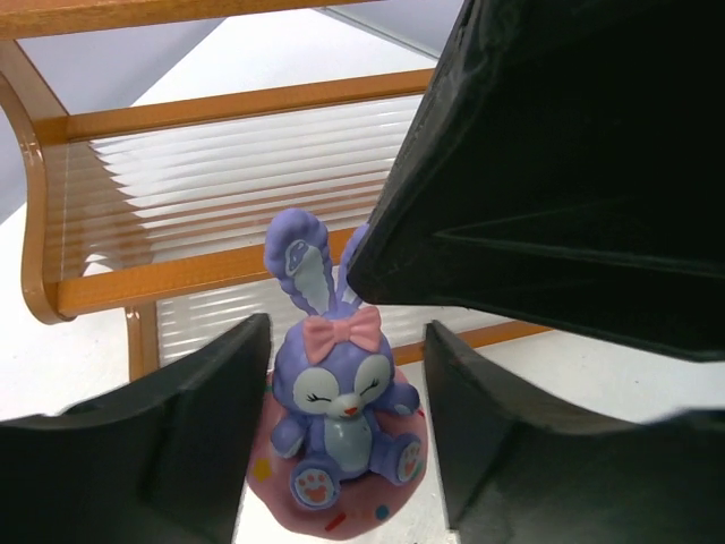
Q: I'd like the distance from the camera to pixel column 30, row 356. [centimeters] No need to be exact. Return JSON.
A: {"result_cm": 38}
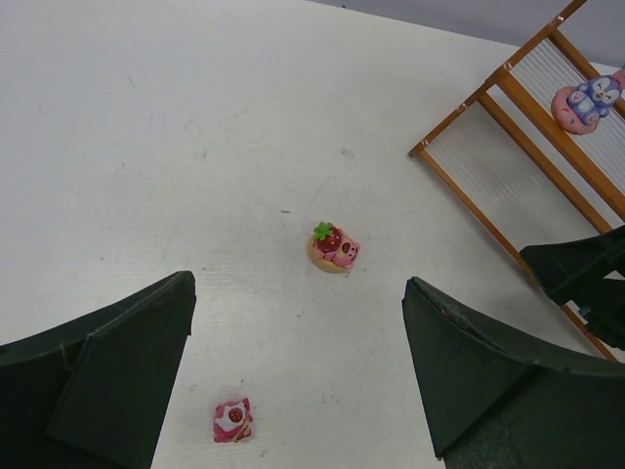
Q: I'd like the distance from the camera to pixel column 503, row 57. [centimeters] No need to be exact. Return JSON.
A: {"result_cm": 68}
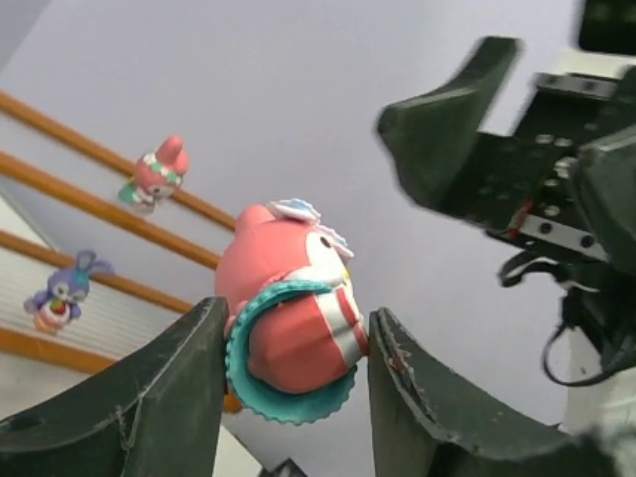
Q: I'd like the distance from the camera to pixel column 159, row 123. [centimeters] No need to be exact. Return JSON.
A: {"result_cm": 85}
